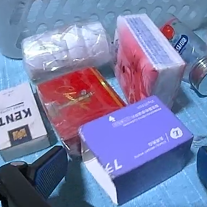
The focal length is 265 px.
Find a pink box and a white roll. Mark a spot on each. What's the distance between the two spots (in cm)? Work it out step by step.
Pink box: at (149, 62), depth ≈ 16.8 cm
White roll: at (67, 48), depth ≈ 20.3 cm
Gap in the image plane ≈ 6.3 cm
Depth gap = 20.3 - 16.8 = 3.5 cm
Total distance = sqrt(gap in the image plane^2 + depth gap^2) = sqrt(6.3^2 + 3.5^2) = 7.2 cm
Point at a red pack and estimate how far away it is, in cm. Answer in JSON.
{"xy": [78, 101], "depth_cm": 18.3}
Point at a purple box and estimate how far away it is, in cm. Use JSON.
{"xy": [135, 144], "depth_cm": 14.0}
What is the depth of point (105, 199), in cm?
15.5
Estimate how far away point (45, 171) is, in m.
0.115
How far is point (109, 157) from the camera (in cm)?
13.3
